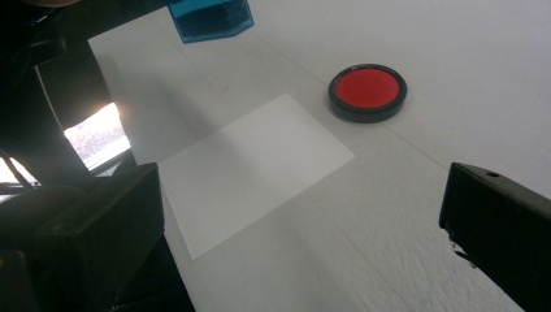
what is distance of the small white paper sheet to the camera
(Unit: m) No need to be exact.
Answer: Somewhere near 0.24 m.
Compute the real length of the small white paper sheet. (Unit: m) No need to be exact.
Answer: It measures roughly 0.15 m.
